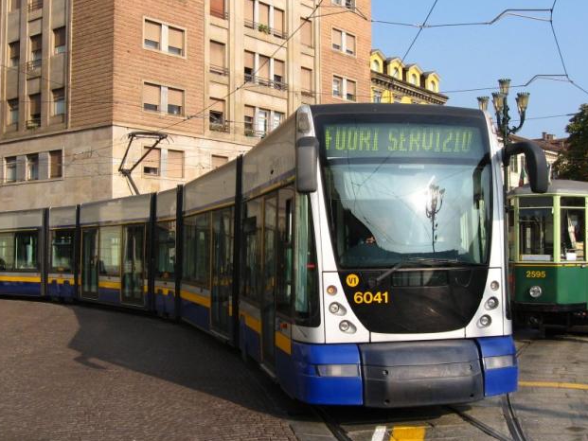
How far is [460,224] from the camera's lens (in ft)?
22.2

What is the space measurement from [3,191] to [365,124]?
1394 inches

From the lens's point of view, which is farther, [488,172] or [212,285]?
[212,285]

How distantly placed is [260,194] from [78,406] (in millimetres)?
2980

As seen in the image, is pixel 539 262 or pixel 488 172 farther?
pixel 539 262

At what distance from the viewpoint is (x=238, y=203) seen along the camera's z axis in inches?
398

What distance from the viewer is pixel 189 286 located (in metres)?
13.7

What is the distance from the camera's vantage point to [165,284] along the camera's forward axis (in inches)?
627

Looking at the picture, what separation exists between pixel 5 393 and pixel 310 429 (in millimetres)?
3603

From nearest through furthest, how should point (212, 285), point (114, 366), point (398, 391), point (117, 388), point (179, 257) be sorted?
point (398, 391), point (117, 388), point (114, 366), point (212, 285), point (179, 257)

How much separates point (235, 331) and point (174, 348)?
6.79 ft

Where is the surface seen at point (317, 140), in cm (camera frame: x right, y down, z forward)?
(20, -69, 649)

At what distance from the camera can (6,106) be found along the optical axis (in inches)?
1545

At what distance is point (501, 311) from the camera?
6839 millimetres

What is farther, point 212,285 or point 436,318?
point 212,285

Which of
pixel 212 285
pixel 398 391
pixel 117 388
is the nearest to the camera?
pixel 398 391

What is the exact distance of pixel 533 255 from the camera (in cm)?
1286

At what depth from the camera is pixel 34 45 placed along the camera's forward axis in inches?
1506

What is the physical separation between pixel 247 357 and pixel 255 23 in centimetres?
3336

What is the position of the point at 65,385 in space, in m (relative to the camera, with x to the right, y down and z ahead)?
(-2.60, 1.88, 8.53)

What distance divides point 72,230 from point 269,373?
47.9 ft

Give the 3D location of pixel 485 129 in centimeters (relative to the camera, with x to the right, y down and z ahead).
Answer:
(179, -85, 707)

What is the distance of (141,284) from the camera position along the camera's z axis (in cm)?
1742
